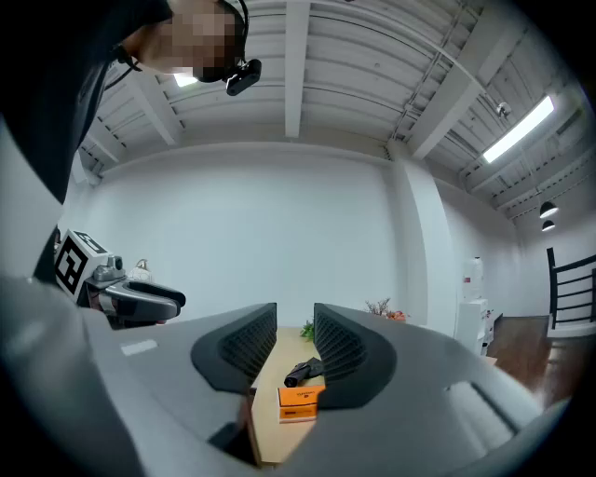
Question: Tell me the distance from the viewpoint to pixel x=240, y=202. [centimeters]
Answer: I'd say 131.7 centimeters.

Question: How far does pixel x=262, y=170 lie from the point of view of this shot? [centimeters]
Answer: The depth is 142.5 centimeters.

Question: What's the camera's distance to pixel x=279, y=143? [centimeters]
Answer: Roughly 141.5 centimeters from the viewpoint.

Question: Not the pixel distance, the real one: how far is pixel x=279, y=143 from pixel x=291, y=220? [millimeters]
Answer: Around 920 millimeters, point to point.

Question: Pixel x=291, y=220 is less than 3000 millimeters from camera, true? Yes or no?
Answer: yes

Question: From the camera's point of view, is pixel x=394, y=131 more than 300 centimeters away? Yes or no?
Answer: no

